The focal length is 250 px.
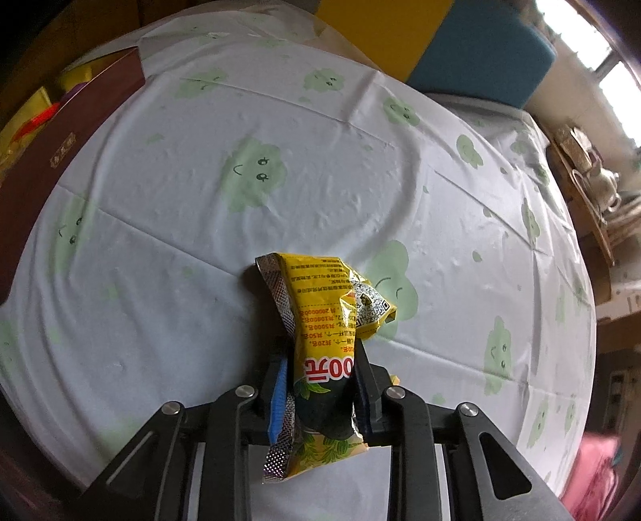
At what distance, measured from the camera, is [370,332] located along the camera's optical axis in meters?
0.126

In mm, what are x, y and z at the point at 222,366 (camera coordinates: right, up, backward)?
(-50, -45, -115)

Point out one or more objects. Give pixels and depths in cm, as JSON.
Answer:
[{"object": "cloud-printed tablecloth", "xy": [281, 120], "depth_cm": 17.5}]

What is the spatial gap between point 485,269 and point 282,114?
0.734ft

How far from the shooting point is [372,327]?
126 millimetres

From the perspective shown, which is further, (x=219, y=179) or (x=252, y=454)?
(x=219, y=179)

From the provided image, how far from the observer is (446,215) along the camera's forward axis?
0.186 m

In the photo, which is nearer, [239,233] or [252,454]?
[252,454]

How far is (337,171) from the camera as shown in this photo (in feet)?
0.561

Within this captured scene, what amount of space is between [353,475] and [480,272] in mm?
184

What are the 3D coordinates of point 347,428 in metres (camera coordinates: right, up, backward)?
(0.012, -0.062, -0.089)

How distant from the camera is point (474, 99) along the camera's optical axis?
0.502m

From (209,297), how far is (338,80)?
0.884 feet

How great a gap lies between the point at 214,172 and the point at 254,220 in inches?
1.95

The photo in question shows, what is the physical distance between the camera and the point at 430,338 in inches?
5.87

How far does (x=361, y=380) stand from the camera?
0.086m

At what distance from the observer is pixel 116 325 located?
0.341ft
